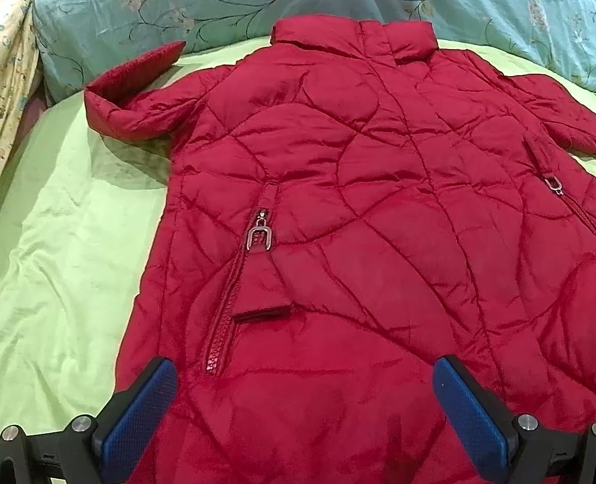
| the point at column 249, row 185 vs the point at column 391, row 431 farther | the point at column 249, row 185 |
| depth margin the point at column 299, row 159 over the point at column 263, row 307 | 8 cm |
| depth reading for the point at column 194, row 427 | 13 cm |
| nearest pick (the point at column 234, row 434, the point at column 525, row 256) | the point at column 234, row 434 |
